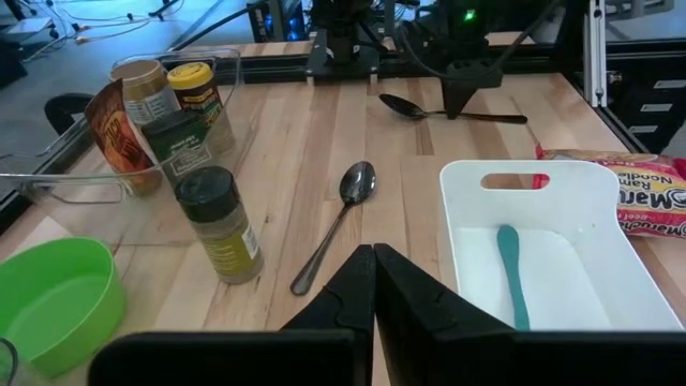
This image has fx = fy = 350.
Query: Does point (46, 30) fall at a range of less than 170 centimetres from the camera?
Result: No
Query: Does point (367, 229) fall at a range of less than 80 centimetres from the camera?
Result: Yes
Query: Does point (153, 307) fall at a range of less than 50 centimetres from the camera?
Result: Yes
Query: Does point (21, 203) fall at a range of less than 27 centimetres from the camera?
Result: No
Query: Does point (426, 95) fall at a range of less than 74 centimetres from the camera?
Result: Yes
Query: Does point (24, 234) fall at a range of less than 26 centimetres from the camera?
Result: No
